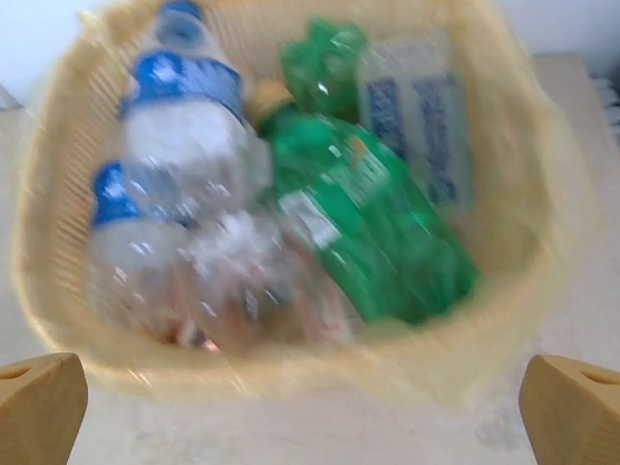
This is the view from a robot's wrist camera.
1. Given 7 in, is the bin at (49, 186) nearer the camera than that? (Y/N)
N
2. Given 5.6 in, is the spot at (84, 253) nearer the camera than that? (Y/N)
N
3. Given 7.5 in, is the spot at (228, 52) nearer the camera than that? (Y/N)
N
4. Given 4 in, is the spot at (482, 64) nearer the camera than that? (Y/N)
N
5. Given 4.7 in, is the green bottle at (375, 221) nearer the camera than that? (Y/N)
N
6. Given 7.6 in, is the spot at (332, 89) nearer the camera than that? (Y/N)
N
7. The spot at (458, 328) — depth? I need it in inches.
About 6.4 in from the camera.
